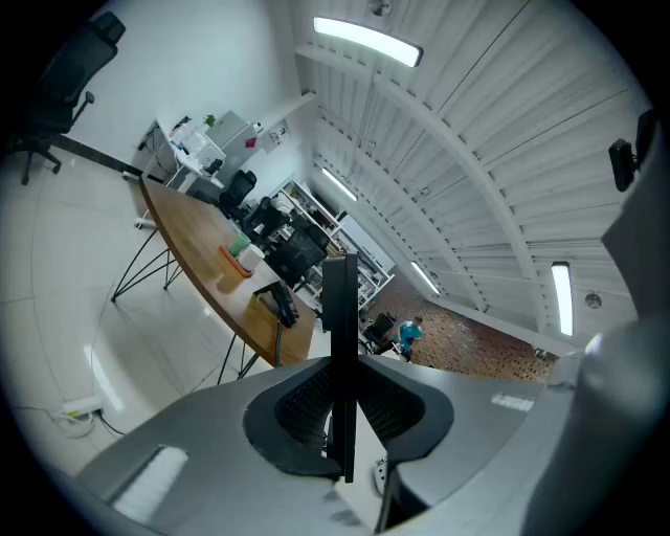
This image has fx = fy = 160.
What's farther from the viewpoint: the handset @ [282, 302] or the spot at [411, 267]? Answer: the spot at [411, 267]
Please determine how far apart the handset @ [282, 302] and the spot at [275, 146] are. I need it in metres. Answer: approximately 2.98 m
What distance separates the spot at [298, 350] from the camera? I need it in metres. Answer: approximately 0.50 m
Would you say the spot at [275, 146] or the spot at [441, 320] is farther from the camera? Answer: the spot at [441, 320]
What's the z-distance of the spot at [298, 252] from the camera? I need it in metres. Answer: approximately 1.76 m
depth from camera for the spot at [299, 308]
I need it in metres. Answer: approximately 0.80 m
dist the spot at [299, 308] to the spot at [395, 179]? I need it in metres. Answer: approximately 2.61 m
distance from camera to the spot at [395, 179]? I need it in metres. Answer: approximately 2.37 m
